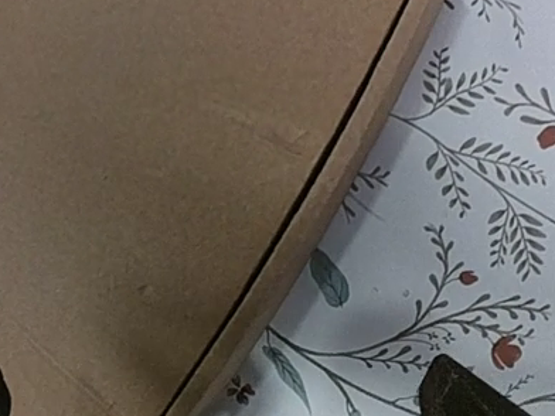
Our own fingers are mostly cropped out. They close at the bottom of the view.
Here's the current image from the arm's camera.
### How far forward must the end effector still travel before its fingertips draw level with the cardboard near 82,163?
Close to 5.9 centimeters.

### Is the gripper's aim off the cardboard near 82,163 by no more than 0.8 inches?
no

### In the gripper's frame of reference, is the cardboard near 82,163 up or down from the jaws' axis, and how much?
The gripper should go 2.5 centimeters up.

